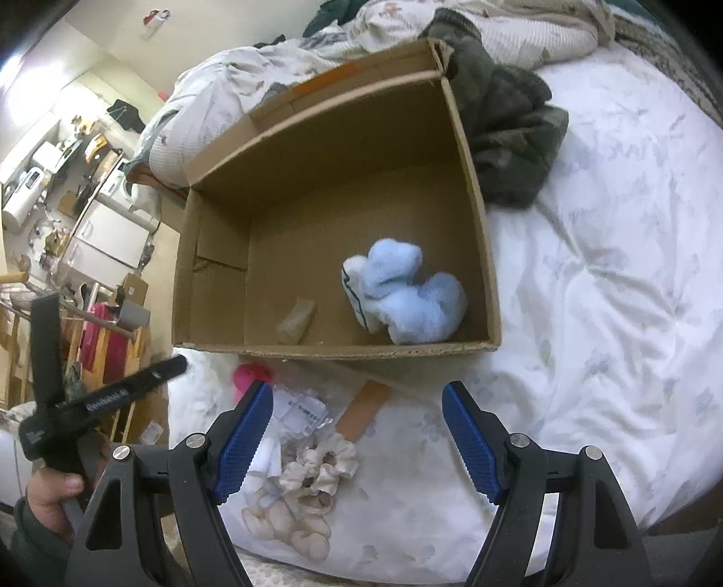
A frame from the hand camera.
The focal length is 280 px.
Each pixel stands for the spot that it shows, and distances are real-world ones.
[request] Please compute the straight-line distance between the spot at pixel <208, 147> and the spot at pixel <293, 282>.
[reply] I get 22.0cm.
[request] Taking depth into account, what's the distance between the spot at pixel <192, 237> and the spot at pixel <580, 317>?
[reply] The distance is about 38.1cm.
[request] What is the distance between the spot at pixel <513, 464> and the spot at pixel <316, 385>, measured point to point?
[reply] roughly 20.8cm
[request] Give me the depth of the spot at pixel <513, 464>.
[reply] Maybe 6.5cm.
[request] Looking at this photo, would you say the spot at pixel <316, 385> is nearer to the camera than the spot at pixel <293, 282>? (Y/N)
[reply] Y
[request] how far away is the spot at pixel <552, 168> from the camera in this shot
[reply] It's roughly 20.7cm from the lens.
